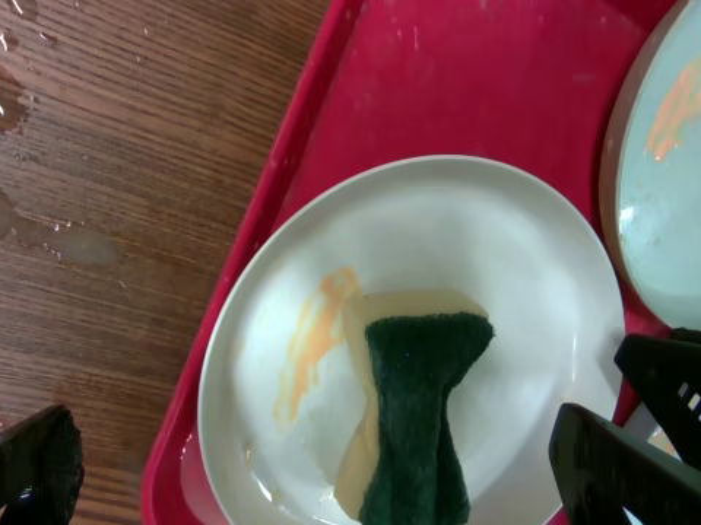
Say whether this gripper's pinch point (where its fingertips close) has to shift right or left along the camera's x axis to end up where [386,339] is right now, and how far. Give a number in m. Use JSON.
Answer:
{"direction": "right", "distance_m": 0.022}

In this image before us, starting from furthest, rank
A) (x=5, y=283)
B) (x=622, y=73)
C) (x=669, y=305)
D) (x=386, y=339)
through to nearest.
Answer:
(x=669, y=305) → (x=622, y=73) → (x=386, y=339) → (x=5, y=283)

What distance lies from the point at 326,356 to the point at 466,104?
118 mm

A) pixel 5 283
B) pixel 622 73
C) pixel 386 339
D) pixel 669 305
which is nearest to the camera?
pixel 5 283

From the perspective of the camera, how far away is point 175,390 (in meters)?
0.18

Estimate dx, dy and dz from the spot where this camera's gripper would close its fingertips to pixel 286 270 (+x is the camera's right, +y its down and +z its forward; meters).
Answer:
(-0.017, -0.031, 0.087)

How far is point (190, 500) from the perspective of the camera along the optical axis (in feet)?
0.61

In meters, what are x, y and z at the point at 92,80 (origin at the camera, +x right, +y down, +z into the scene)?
(-0.086, -0.061, 0.152)

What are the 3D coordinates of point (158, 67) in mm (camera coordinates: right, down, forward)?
(-66, -67, 158)

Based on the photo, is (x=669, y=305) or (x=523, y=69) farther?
(x=669, y=305)

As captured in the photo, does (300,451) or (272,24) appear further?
(300,451)

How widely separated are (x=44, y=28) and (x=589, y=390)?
0.876ft

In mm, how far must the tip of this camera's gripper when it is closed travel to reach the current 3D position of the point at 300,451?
114

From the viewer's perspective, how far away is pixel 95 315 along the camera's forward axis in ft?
0.54

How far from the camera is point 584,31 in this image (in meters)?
0.21

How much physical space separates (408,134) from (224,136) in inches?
2.84

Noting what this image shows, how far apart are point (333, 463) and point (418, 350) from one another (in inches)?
2.43

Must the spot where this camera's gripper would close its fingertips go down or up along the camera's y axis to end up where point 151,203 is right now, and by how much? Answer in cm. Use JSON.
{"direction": "up", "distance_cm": 5.5}

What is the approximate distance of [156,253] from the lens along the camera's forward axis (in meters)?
0.17

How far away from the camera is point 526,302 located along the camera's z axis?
8.56 inches

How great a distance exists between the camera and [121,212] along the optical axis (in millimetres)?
162

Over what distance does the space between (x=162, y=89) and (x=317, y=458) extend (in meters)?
0.16

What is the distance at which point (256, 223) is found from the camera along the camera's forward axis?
17.7 cm

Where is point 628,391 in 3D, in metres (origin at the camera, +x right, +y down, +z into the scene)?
(0.138, 0.065, 0.245)

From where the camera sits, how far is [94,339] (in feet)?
0.54

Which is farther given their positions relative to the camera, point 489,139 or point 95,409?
point 489,139

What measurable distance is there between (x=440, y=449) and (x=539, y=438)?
0.196 ft
